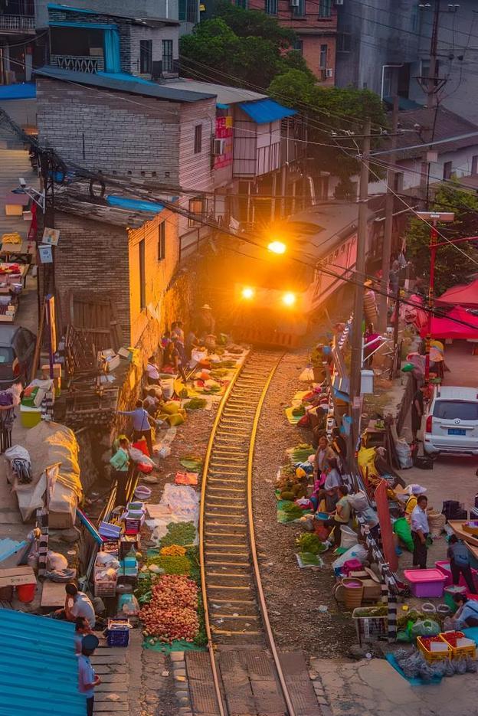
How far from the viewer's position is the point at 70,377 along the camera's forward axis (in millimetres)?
22359

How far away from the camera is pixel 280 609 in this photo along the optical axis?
53.9ft

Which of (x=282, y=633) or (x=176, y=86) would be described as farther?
(x=176, y=86)

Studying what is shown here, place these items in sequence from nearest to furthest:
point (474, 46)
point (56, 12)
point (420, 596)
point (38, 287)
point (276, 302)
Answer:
point (420, 596) → point (38, 287) → point (276, 302) → point (56, 12) → point (474, 46)

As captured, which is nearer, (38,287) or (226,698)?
(226,698)

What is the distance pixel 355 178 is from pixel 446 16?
74.4 feet

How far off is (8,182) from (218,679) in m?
23.9

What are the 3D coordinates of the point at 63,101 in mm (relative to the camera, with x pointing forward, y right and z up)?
(32156, -5357, 7820)

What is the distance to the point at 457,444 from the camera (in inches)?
868

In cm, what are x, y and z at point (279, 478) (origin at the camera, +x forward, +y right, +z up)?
(2170, 84, -249)

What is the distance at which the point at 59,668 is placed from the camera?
41.7 feet

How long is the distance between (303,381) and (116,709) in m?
16.6

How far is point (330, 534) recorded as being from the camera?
18609 mm

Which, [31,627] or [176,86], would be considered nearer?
[31,627]

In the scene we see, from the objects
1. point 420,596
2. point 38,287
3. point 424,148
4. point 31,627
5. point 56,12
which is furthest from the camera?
point 424,148

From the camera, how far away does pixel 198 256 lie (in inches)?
1368

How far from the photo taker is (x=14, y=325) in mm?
24172

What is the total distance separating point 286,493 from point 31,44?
134ft

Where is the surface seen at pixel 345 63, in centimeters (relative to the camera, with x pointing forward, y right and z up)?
(6800, 689, 1900)

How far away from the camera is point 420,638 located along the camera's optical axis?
47.2ft

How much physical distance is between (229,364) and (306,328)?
13.1ft

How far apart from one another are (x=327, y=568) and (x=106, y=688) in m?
5.48

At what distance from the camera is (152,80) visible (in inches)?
1741
